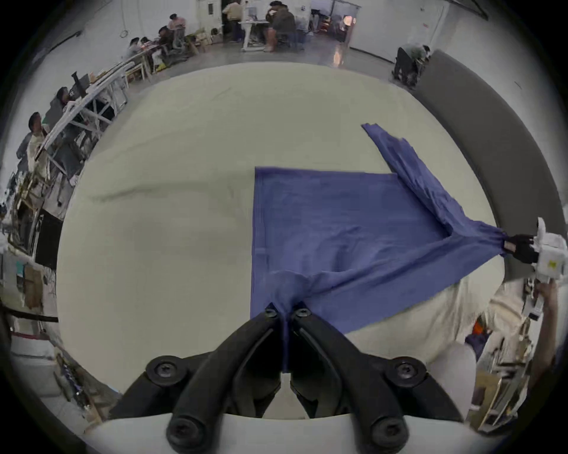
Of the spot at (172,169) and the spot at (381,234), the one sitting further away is the spot at (172,169).
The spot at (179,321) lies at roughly 0.240 meters from the camera.
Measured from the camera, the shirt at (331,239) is 0.242 meters away.
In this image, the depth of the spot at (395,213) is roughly 0.271 meters.
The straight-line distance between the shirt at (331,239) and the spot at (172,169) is 0.407 meters.
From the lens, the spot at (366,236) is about 0.246 meters away.
